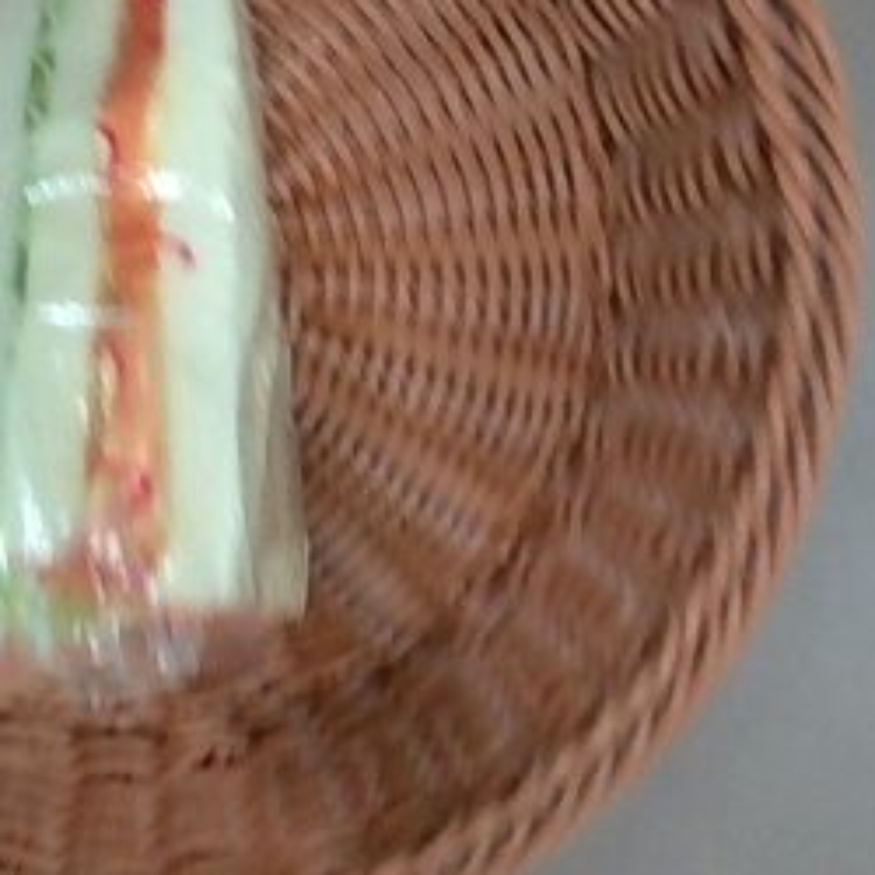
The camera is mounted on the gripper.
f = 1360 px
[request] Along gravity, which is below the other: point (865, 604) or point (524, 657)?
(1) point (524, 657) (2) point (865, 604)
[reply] 2
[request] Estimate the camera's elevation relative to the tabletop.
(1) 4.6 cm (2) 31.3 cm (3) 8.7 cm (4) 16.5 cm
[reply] 2
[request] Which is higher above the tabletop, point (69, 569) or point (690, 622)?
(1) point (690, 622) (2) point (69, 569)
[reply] 2
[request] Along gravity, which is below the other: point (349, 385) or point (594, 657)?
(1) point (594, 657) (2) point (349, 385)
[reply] 2
